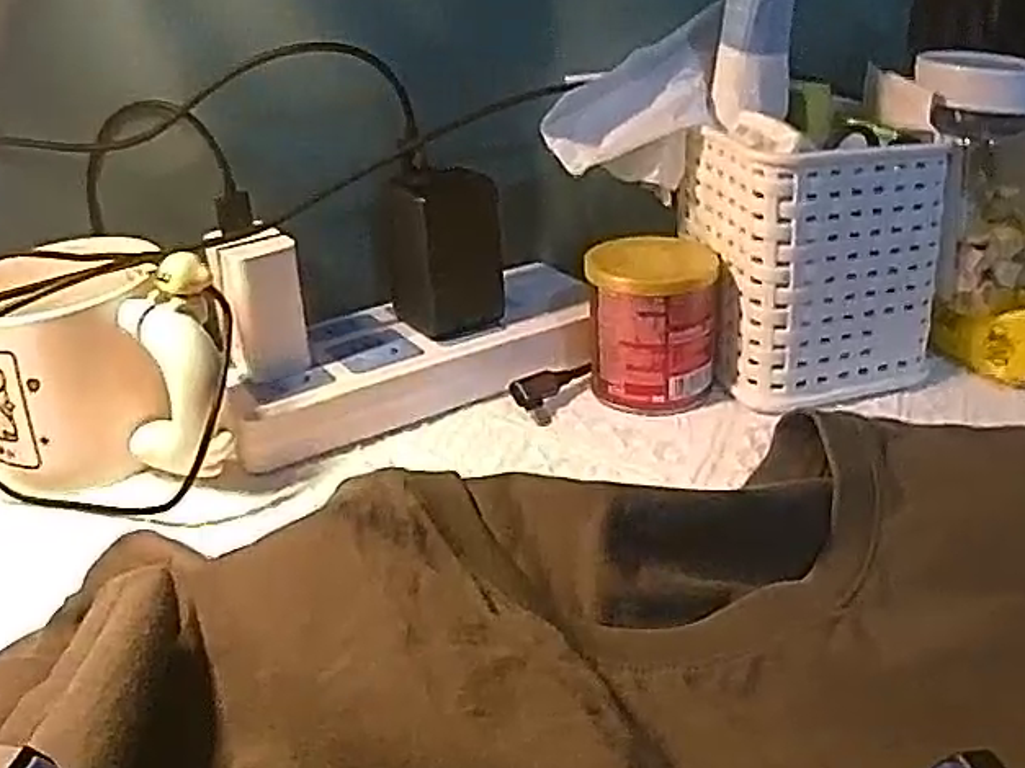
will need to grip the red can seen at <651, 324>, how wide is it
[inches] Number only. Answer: 2.0
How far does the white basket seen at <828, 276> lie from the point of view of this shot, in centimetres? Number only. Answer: 38.8
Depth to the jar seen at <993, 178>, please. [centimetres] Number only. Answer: 38.7
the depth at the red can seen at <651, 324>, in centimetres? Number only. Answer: 40.2
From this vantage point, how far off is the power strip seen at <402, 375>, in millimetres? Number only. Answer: 415
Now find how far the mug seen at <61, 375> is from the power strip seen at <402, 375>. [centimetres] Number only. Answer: 14.0
